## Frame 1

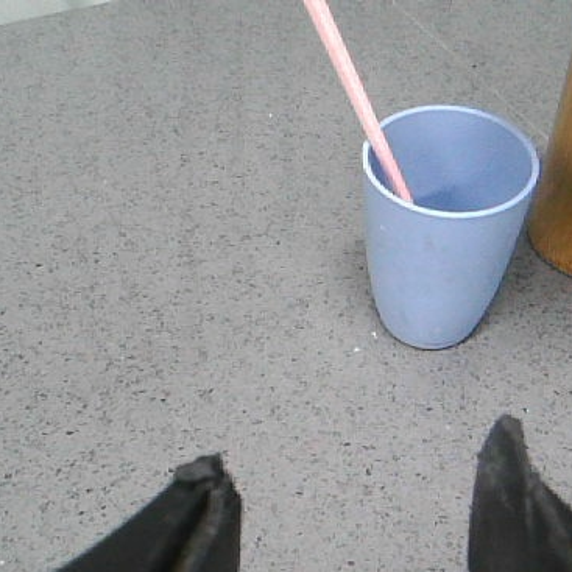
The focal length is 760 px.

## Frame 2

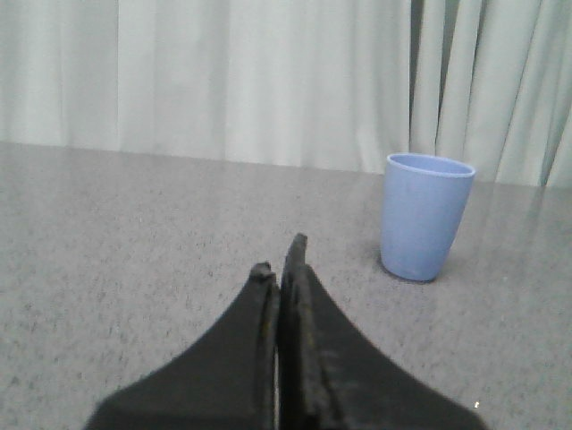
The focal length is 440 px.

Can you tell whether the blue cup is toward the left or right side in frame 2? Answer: right
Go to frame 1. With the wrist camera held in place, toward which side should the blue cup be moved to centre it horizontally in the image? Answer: left
